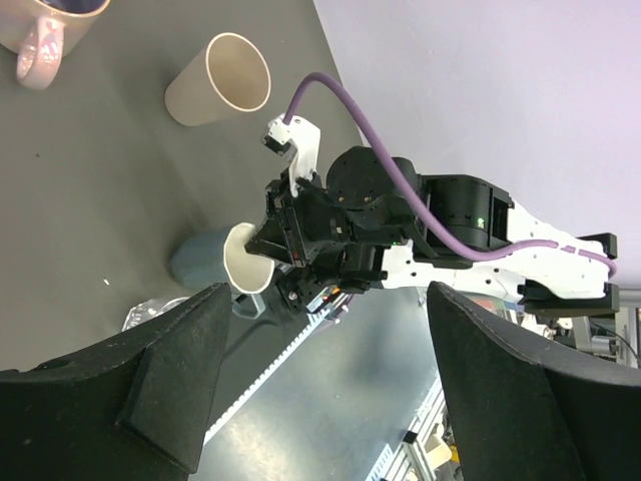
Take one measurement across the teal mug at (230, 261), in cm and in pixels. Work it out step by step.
Real size ≈ 12.0 cm
Opposite edges: (188, 239), (269, 282)
Size in the image = sqrt((269 - 188)^2 + (282 - 239)^2) = 92 px
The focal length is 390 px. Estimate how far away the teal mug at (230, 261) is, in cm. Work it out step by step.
Depth = focal length * real size / size in the image = 390 * 12.0 / 92 = 50.9 cm
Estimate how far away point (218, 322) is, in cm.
13.3
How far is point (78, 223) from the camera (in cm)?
42.9
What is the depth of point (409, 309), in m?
0.921
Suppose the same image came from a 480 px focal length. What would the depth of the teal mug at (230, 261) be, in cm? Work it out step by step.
Depth = focal length * real size / size in the image = 480 * 12.0 / 92 = 62.6 cm
